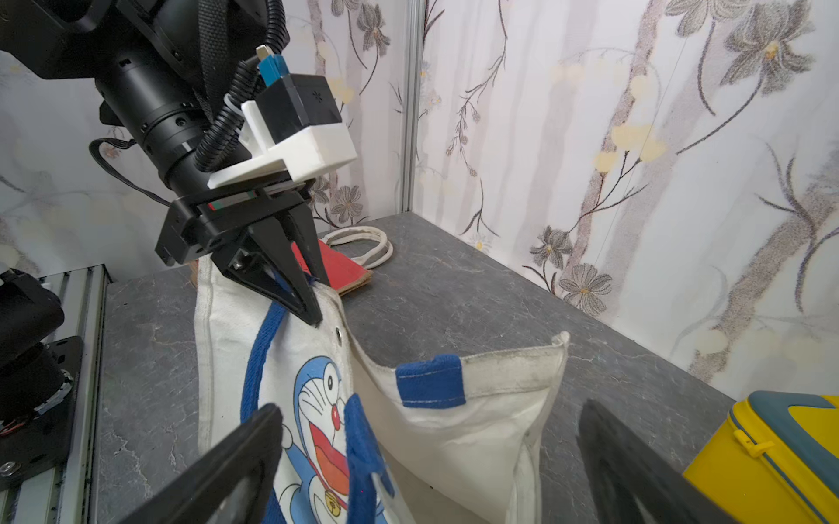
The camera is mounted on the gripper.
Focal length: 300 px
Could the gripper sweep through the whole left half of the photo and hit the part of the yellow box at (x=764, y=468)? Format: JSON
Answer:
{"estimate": "no"}
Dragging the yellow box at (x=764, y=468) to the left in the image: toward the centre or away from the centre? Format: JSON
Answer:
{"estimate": "toward the centre"}
